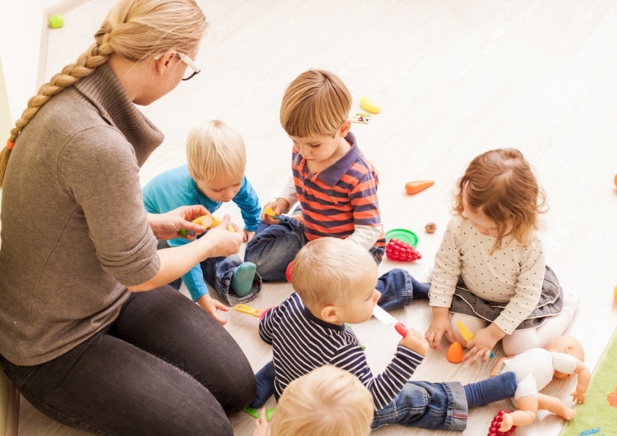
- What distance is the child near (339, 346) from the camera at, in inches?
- 93.6 in
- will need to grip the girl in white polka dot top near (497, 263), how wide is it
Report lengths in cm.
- 27.0 cm
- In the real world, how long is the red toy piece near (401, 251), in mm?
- 102 mm
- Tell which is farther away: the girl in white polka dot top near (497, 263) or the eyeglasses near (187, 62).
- the girl in white polka dot top
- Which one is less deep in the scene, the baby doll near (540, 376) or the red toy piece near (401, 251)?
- the baby doll
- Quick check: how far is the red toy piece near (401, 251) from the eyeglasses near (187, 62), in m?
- 0.960 m
